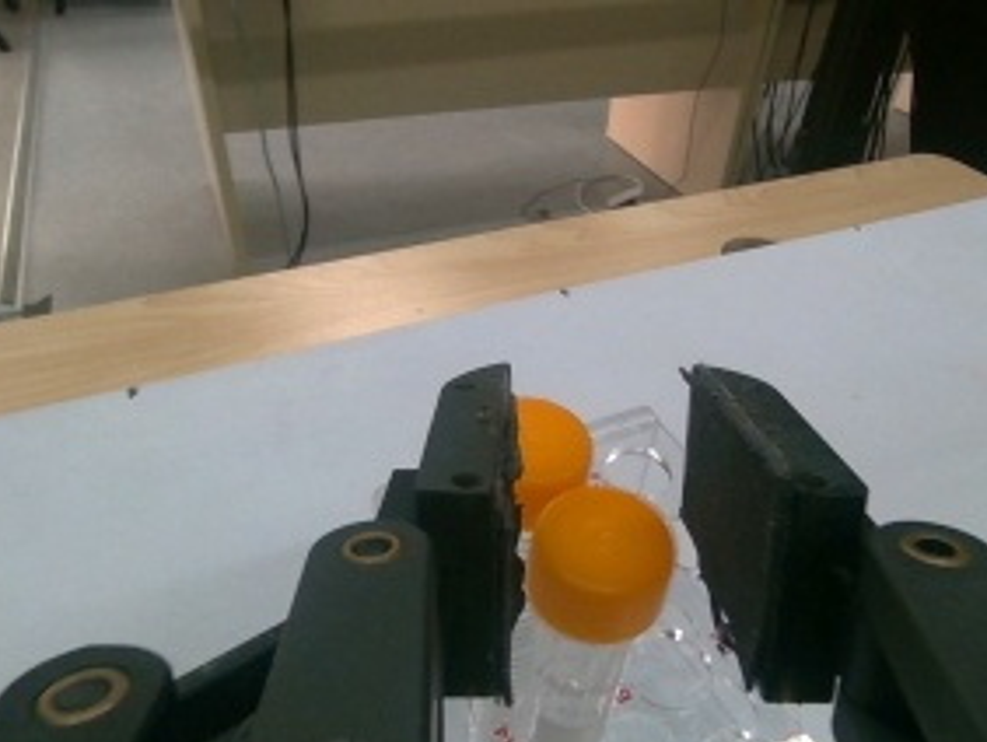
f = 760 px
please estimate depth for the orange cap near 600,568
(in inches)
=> 3.6
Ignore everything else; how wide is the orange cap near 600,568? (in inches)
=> 0.6
